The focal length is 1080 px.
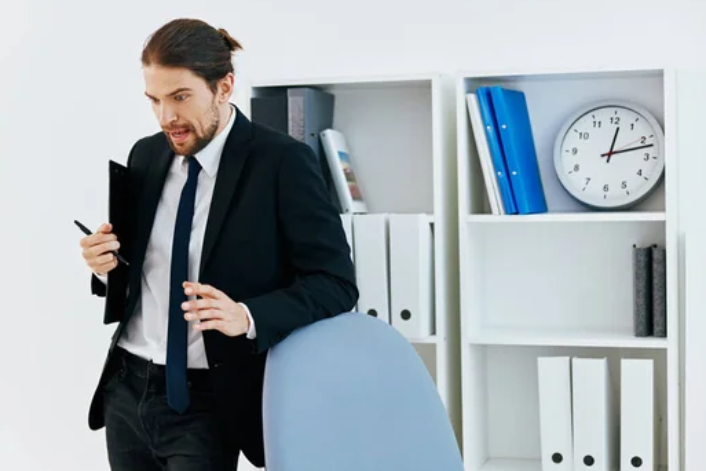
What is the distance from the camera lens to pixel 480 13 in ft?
11.1

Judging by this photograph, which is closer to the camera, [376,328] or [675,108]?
[376,328]

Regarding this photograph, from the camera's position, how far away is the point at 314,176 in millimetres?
2340

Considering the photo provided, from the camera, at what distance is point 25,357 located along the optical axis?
394cm

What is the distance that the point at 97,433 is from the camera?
12.8 ft

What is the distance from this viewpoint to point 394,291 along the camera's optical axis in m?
3.17

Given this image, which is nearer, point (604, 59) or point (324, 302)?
point (324, 302)

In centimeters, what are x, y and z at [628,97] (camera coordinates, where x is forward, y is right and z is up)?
(328, 83, 42)

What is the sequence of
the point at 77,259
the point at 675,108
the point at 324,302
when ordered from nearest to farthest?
the point at 324,302
the point at 675,108
the point at 77,259

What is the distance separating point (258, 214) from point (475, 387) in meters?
1.23

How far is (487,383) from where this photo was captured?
3.44 metres

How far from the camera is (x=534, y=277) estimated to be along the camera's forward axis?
3.38 metres

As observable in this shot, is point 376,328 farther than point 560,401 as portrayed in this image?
No

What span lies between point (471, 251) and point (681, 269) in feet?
1.99

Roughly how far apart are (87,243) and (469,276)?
129 centimetres

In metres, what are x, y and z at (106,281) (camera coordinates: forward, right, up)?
(2.38, -0.55, -0.10)

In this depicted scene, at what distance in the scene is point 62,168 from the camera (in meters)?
3.88

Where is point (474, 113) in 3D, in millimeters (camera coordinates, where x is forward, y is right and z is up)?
(3135, 351, 353)

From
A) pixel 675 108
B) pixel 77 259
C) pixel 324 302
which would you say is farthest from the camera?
pixel 77 259

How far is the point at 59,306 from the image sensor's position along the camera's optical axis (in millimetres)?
3887

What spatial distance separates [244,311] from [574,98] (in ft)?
5.26

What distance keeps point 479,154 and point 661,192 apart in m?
0.57

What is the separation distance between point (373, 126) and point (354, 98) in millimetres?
110
